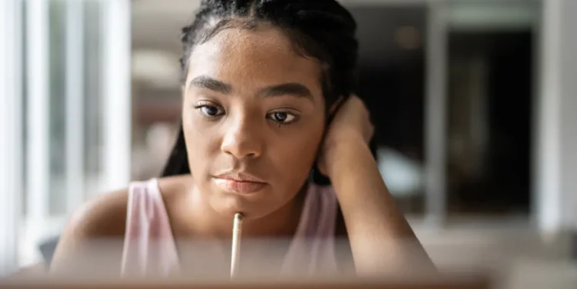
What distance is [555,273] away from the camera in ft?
1.44

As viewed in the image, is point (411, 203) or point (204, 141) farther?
point (411, 203)

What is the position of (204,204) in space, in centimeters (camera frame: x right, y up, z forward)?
(-7, -5, 44)

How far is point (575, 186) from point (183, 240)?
2.60 feet

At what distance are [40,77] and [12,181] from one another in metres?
0.10

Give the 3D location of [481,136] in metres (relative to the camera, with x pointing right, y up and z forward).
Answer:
(0.40, 0.02, 1.06)

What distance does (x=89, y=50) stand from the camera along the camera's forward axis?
0.52 metres

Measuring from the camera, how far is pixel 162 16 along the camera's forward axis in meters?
0.49

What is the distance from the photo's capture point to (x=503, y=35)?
1.73 m

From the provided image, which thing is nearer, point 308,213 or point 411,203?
point 308,213

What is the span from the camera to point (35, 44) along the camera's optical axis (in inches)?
19.2

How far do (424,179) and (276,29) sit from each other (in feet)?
2.61

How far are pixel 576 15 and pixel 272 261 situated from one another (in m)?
0.50

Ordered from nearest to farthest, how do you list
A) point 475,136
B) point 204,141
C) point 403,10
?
point 204,141
point 475,136
point 403,10

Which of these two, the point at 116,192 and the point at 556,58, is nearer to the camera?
the point at 116,192

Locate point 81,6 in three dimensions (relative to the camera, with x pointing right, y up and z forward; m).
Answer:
(-0.20, 0.14, 0.51)

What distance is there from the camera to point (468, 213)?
0.88m

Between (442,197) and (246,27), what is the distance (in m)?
0.84

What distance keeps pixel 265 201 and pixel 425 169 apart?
0.88 meters

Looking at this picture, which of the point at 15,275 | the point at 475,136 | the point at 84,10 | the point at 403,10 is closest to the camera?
the point at 15,275

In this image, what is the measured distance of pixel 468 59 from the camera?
4.17ft

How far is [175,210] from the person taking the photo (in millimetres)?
456

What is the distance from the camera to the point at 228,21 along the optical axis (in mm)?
410
